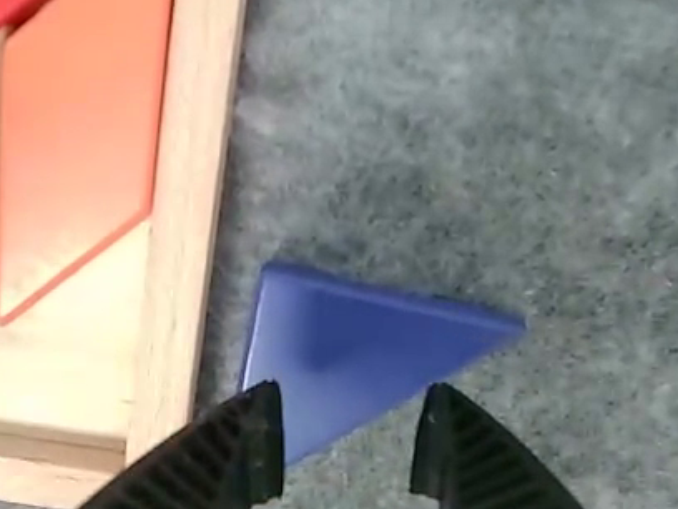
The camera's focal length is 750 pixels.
> Work out how far the surface at 402,481 is from the camera's viewpoint. Use meters.
About 0.148 meters.
> Given 0.2 meters, is the surface at 391,283 nearer the camera than that? Write 1 for yes and 0 for no.
1
> Say the depth of the surface at 80,10. Use meters.
0.119 meters or so.
> What's the camera's distance to the surface at 236,248? Use meters.
About 0.137 meters.
> Please tell me the depth of the surface at 261,47 as seen from the camera. Use meters.
Depth: 0.128 meters.
